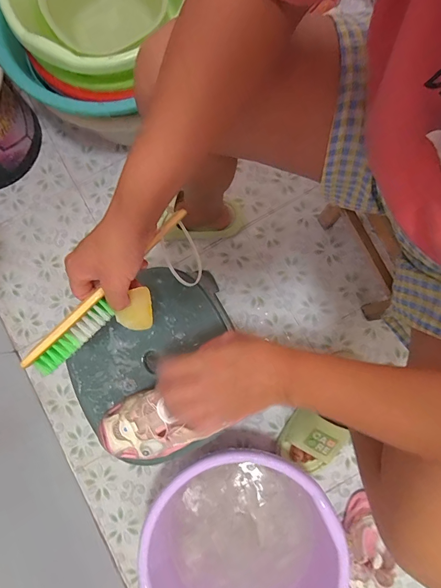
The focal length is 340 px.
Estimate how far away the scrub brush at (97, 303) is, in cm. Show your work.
Edge pixels: (23, 368), (185, 212)
Physical span across the view ≈ 21.7 cm
Apparent span = √((185 - 23)² + (368 - 212)²) = 225 px
Depth = focal length · physical span / apparent span = 340 · 21.7 / 225 = 32.8 cm
